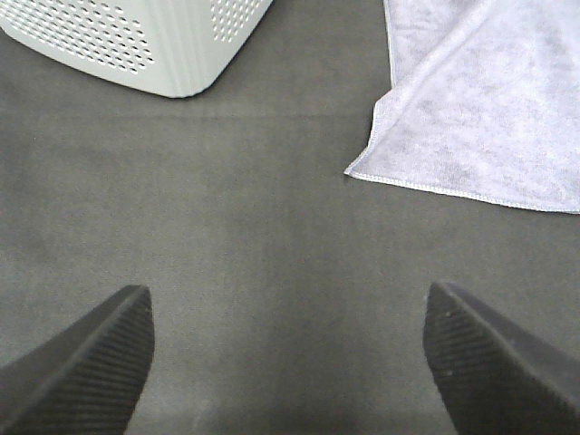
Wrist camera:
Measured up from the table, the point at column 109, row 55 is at 5 cm.
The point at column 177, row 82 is 3 cm above the table.
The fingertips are 22 cm off the table.
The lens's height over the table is 35 cm.
